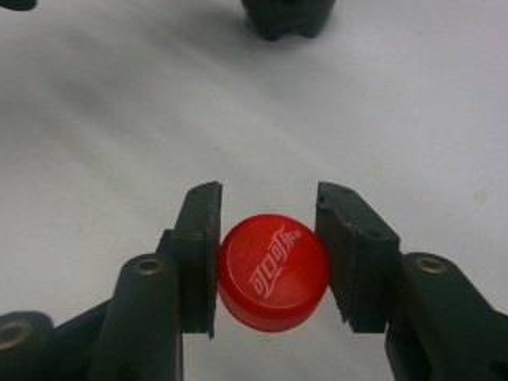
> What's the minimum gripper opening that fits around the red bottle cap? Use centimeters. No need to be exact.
3 centimeters
